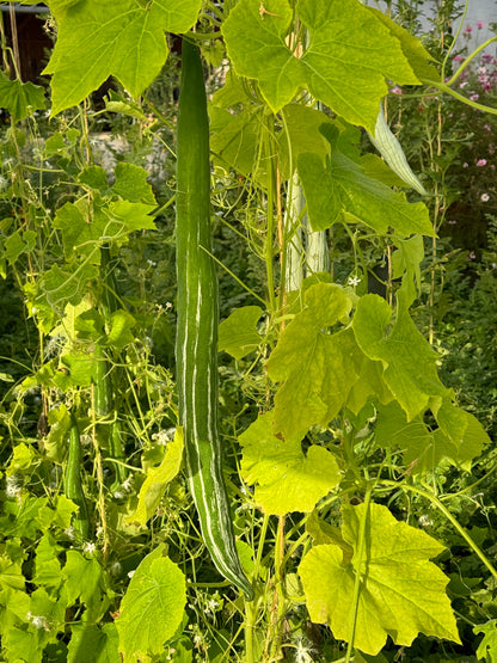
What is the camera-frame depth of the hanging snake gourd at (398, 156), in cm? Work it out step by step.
Edges: (380, 106), (426, 195)
Real size parallel to the image plane ≈ 11.2 cm
Apparent size = √((426 − 380)² + (195 − 106)²) = 100 px
Focal length ≈ 700 px
Distance from the camera = focal length × real size / apparent size = 700 × 11.2 / 100 = 78.4 cm
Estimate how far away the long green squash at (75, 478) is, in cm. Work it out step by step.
Edges: (72, 416), (86, 540)
Real size parallel to the image plane ≈ 28.9 cm
Apparent size = √((86 − 72)² + (540 − 416)²) = 125 px
Distance from the camera = focal length × real size / apparent size = 700 × 28.9 / 125 = 161.8 cm
